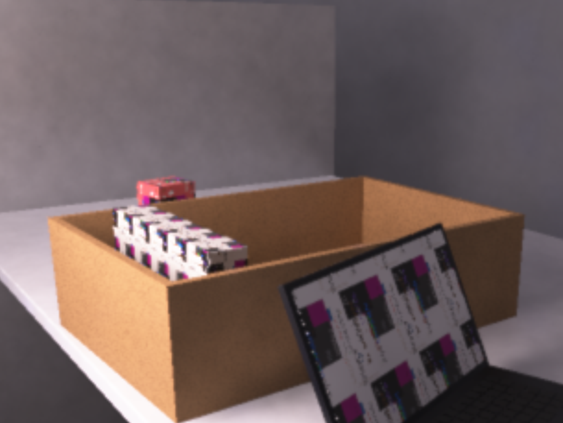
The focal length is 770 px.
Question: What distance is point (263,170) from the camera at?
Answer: 233.8 cm

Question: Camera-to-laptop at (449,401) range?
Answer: 90.7 cm

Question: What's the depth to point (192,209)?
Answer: 130.4 cm

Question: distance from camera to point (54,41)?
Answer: 198.5 cm

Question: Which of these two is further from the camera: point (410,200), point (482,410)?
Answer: point (410,200)

